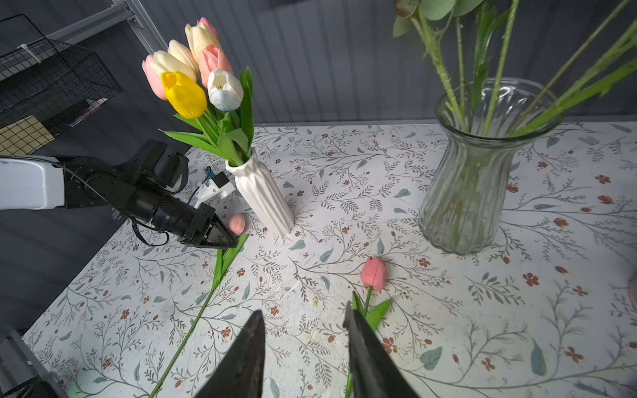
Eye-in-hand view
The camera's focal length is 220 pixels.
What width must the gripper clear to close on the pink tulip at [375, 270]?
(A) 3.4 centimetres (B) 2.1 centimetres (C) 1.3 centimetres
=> (A) 3.4 centimetres
